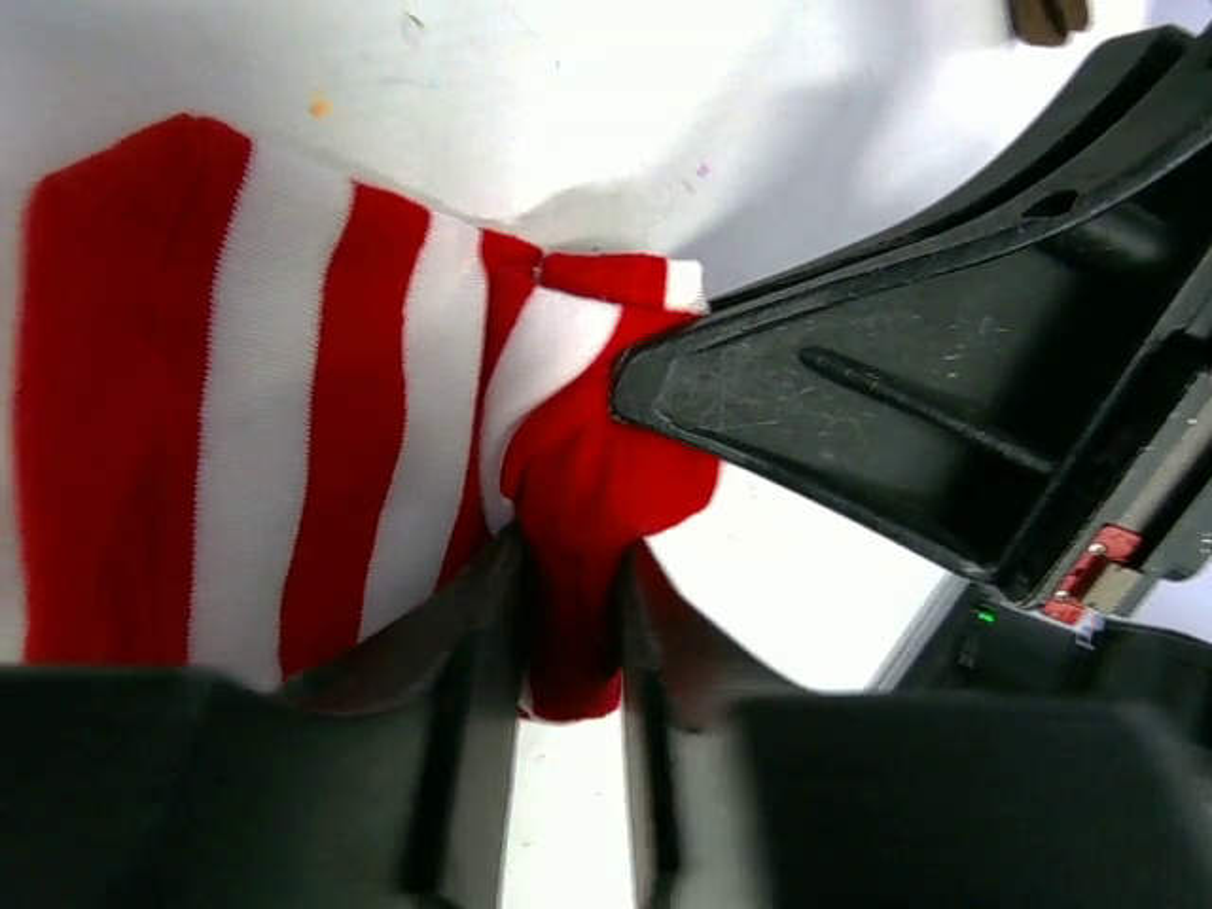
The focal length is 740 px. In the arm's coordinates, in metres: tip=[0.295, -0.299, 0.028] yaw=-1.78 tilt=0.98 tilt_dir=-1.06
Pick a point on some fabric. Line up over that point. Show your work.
Fabric: at (300, 383)
Spot straight below the gripper: (573, 547)
Offset right in the image ≈ -0.047 m
Offset up in the image ≈ 0.038 m
Image right, in the arm's axes = (cos(yaw), sin(yaw)) = (cos(-1.78), sin(-1.78)) = (-0.208, -0.978)
Image up, in the arm's axes = (-sin(yaw), cos(yaw)) = (0.978, -0.208)
Move = offset right · image right + offset up · image up = -0.047 · (-0.208, -0.978) + 0.038 · (0.978, -0.208) = (0.047, 0.038) m
Goal = tip + move = (0.295, -0.299) + (0.047, 0.038) = (0.342, -0.261) m
Length of the move = √(0.047² + 0.038²) = 0.060 m
Lined up to begin with (within 0.02 m)? 0.060 ≥ 0.02, so no
